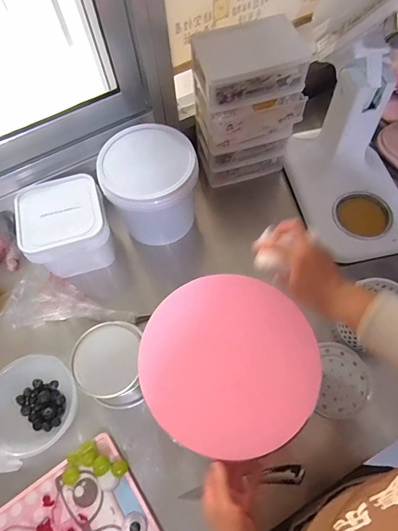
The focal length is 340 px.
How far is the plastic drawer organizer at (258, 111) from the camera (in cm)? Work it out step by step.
Edges: (252, 20), (251, 178)
Actual size ≈ 35.0 cm
Apparent size = √((252 - 251)² + (178 - 20)²) = 158 px
Distance from the camera = focal length · actual size / apparent size = 340 · 35.0 / 158 = 75.3 cm
